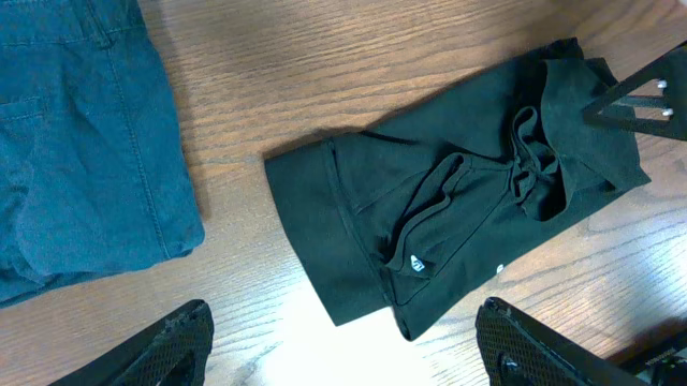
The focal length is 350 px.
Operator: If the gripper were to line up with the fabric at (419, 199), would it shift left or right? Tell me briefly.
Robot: Looks like right.
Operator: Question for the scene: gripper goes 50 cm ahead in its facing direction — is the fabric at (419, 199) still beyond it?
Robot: No.
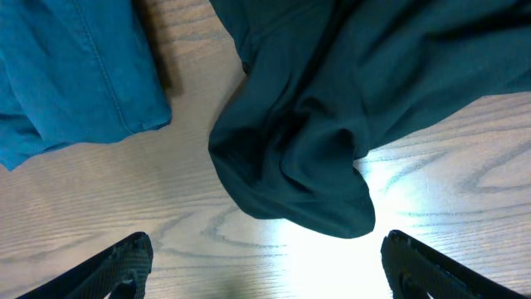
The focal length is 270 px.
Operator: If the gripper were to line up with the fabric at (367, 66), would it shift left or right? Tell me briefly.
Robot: Looks like right.
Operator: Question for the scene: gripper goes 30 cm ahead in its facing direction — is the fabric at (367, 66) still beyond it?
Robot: No.
